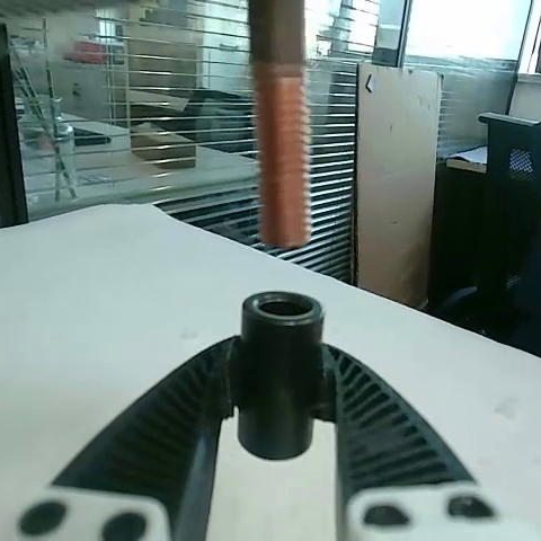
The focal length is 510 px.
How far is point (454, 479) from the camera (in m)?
0.09
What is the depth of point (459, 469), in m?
0.09
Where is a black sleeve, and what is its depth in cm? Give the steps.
Position in the image: (282, 388)
Opposite edges: (272, 291), (291, 459)
Apparent size = √((291 - 272)² + (459 - 291)²) = 169 px
Physical size ≈ 4.5 cm
Distance = focal length × physical size / apparent size = 510 × 4.5 / 169 = 13.6 cm
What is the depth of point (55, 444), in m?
0.33
